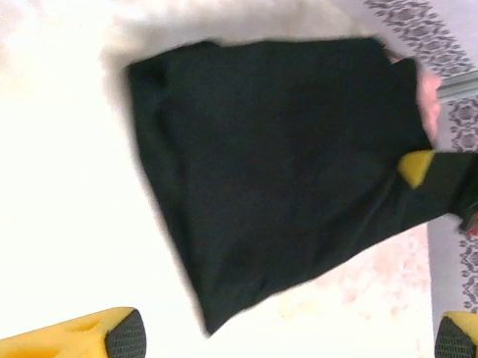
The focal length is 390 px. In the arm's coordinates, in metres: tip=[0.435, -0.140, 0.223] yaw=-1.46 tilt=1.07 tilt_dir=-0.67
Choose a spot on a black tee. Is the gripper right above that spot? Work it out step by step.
Black tee: pixel (274, 165)
Spot straight below the gripper: (3, 295)
Offset right in the image ~ 0.175 m
Offset up in the image ~ 0.107 m
Image right, in the arm's axes = (cos(yaw), sin(yaw)) = (cos(-1.46), sin(-1.46)) = (0.111, -0.994)
Image up, in the arm's axes = (-sin(yaw), cos(yaw)) = (0.994, 0.111)
Move = offset right * image right + offset up * image up = 0.175 * (0.111, -0.994) + 0.107 * (0.994, 0.111) = (0.126, -0.162) m
Goal = tip + move = (0.435, -0.140) + (0.126, -0.162) = (0.561, -0.302) m
Distance to move = sqrt(0.126**2 + (-0.162)**2) = 0.205 m
Lined up (within 0.02 m)? 0.205 >= 0.02, so no
